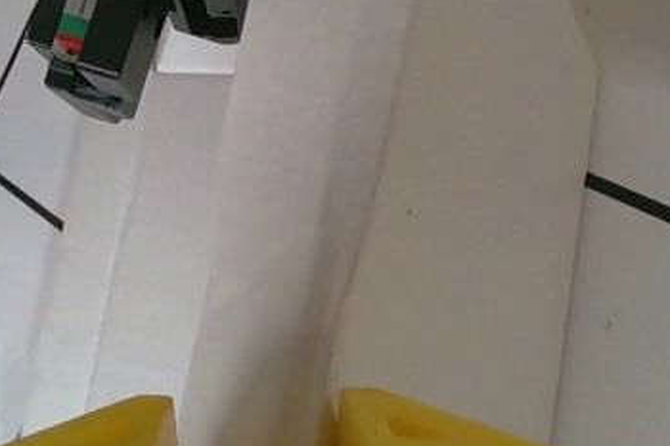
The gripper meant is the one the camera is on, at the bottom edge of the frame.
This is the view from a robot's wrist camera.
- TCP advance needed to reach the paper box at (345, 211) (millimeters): 18
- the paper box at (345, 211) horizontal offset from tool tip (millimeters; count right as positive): 12
